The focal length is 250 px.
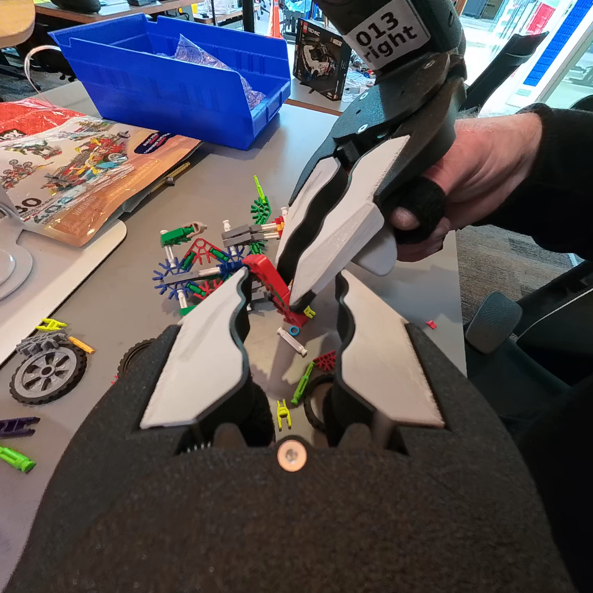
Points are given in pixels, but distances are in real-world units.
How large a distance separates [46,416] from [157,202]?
0.25 metres

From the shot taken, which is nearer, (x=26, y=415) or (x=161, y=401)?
(x=161, y=401)

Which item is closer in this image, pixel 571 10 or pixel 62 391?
pixel 62 391

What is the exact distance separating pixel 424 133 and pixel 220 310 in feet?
0.40

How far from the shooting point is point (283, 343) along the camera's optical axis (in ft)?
0.74

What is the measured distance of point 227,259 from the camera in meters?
0.23

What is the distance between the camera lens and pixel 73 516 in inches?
1.82

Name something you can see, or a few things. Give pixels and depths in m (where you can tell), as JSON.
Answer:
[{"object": "black tyre ring", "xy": [313, 407]}, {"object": "green rod", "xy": [301, 383], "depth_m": 0.199}, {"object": "grey table", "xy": [128, 288], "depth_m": 0.242}, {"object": "white rod", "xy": [292, 342], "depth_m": 0.220}]

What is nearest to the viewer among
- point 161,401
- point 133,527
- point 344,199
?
point 133,527

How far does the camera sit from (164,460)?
54 millimetres

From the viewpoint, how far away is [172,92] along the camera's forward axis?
36.1cm

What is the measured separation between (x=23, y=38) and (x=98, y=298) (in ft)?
0.65

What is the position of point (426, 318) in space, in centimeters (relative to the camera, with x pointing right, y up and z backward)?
(13.3, -2.3, -25.5)

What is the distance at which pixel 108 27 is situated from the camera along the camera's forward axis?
41.2cm

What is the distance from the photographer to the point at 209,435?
2.56 inches

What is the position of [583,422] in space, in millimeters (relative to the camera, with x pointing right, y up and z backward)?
(213, -94, -184)

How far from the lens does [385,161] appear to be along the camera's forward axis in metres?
0.12

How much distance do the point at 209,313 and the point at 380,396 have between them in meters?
0.07
